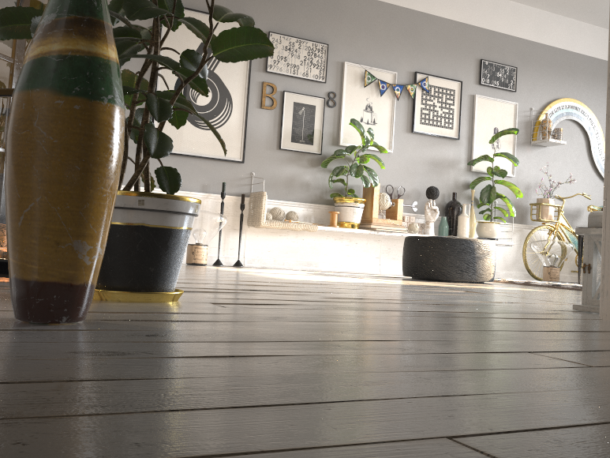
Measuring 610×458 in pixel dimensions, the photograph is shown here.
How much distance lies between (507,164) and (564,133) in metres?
0.95

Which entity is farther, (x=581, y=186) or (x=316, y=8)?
(x=581, y=186)

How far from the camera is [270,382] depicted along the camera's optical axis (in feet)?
2.87

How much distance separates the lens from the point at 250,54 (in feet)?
6.70

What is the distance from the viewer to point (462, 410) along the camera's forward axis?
78 cm

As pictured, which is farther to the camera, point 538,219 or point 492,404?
point 538,219

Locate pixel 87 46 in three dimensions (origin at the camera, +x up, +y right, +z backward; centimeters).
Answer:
(34, -41, -132)

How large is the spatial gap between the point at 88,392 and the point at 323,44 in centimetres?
591

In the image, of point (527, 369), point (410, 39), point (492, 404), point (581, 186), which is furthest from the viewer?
point (581, 186)

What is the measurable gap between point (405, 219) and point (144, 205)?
16.3 ft

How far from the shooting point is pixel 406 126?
6.78 meters

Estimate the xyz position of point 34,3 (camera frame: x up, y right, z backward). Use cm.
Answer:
(80, -96, -249)

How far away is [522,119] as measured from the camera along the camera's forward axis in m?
7.43

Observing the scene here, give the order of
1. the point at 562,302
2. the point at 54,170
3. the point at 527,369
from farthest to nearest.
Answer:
the point at 562,302 > the point at 54,170 > the point at 527,369

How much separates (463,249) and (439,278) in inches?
11.0

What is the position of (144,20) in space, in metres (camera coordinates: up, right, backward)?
(1.69, -1.31, -5.67)

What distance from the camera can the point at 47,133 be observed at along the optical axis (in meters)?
1.27

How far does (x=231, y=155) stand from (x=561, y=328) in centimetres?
439

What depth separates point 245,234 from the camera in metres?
6.04

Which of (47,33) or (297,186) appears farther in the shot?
(297,186)

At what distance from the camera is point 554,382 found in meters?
1.00

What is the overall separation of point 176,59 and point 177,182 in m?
4.07

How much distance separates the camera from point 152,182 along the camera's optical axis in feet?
7.06
